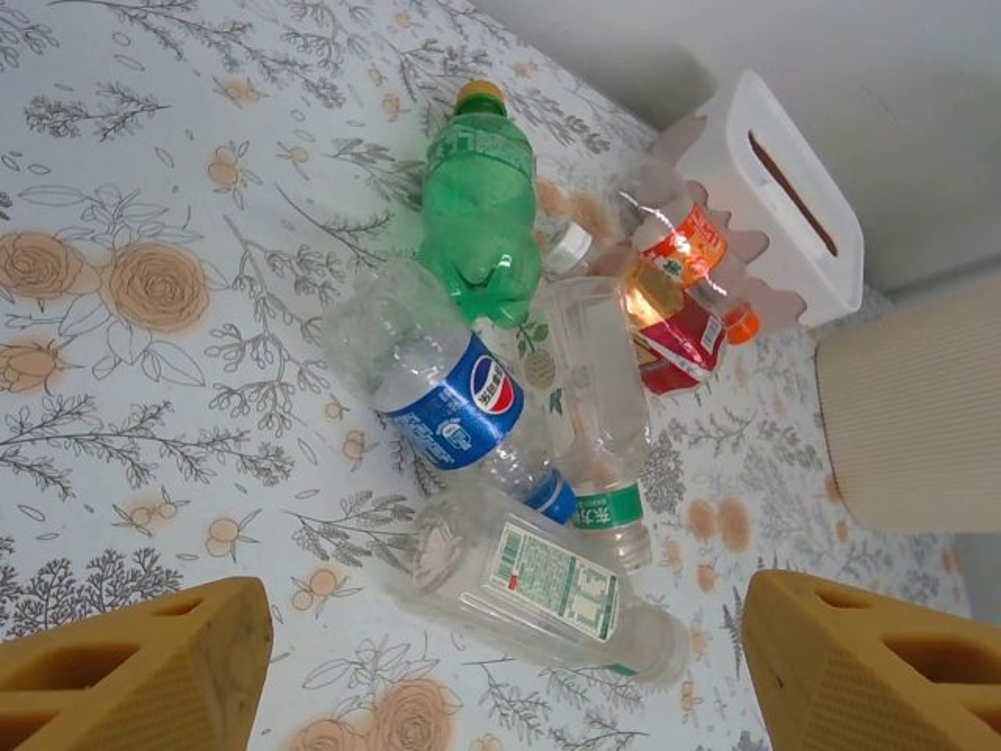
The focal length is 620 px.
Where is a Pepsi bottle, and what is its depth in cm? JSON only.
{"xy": [404, 351], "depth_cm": 25.2}
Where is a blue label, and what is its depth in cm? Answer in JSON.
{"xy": [457, 423], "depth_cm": 26.6}
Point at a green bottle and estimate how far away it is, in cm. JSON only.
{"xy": [480, 249], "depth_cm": 28.7}
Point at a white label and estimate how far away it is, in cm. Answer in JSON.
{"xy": [560, 585], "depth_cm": 26.8}
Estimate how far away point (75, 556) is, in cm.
21.5
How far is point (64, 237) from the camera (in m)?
0.24
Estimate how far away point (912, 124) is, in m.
0.60
